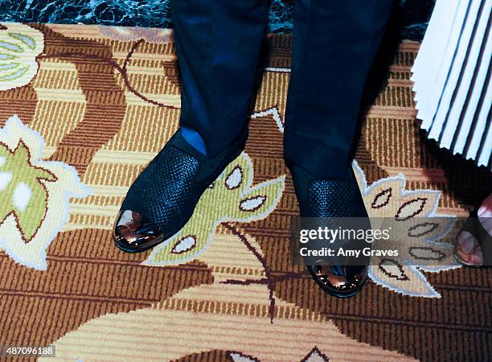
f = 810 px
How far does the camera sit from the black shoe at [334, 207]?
Somewhere near 129.7 cm.
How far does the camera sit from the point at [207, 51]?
Somewhere near 115.2 cm.
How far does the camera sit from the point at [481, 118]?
Somewhere near 92.4 cm.
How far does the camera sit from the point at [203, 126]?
Somewhere near 126.1 cm.
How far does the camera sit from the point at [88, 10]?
Somewhere near 158.1 cm.
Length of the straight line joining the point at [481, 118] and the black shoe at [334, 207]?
Somewhere around 41.0 cm.
